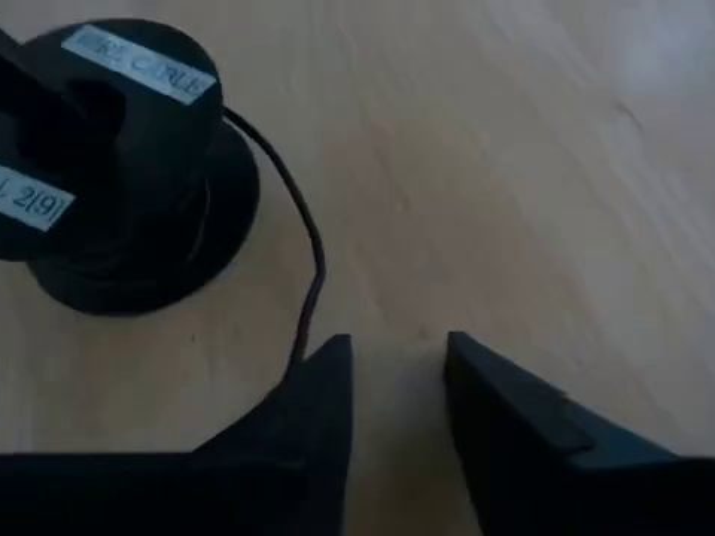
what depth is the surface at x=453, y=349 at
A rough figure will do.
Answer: It's 10 cm away.
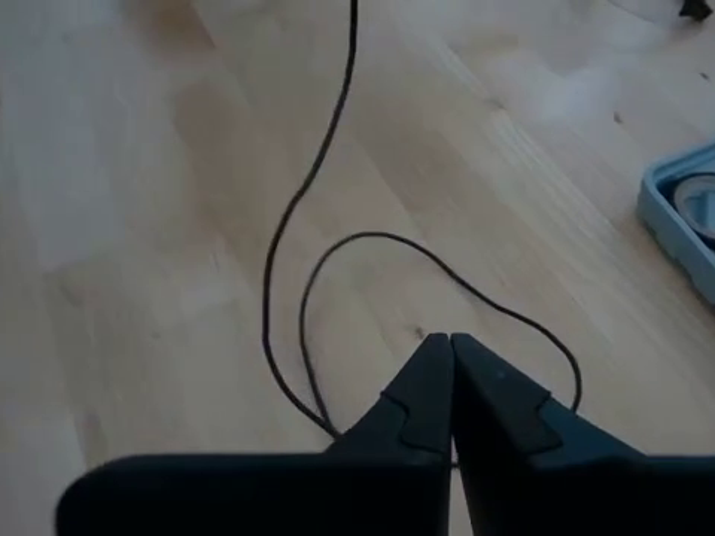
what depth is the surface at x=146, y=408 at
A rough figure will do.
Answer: It's 21 cm away.
